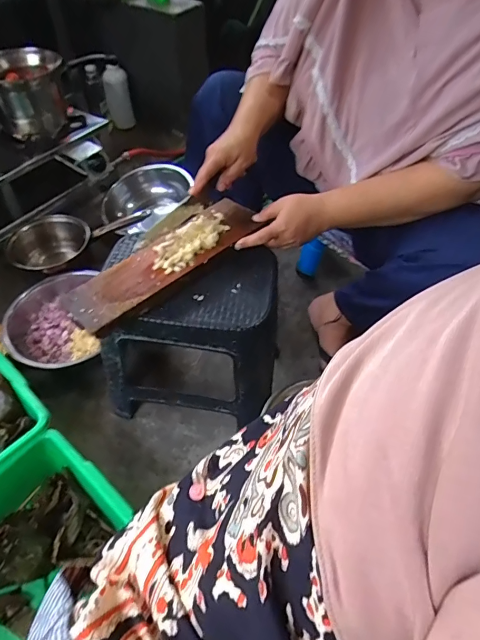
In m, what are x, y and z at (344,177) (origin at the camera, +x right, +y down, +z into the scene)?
(0.183, -0.250, 0.724)

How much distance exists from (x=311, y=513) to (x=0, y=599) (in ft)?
2.219

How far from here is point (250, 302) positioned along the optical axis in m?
0.625

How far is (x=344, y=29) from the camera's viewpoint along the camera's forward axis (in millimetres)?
597

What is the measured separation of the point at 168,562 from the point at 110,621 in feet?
0.124

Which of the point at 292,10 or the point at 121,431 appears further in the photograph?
the point at 121,431

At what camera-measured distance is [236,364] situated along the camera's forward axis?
0.665m

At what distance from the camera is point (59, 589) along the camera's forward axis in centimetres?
24.3

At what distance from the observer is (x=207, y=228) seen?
26.35 inches

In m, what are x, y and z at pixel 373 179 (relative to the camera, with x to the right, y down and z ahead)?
(0.207, -0.217, 0.644)

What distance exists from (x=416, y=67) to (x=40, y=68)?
0.944m

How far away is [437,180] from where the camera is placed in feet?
1.989

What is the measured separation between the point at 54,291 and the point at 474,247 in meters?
0.879

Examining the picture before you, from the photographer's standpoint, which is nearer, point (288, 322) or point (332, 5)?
point (332, 5)

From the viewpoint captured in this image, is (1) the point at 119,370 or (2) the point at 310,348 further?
(2) the point at 310,348

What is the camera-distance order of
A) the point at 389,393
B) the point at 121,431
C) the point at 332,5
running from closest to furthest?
the point at 389,393 → the point at 332,5 → the point at 121,431

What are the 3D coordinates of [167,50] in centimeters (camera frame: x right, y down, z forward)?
(-22.0, -82.0, 122.5)

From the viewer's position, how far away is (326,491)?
0.544 feet

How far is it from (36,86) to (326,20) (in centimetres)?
76.6

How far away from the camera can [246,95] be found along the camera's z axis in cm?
75.6

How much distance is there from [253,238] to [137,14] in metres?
1.008

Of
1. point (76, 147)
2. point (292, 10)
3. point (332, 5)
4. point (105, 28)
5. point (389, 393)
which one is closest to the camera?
point (389, 393)

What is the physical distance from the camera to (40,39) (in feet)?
3.995
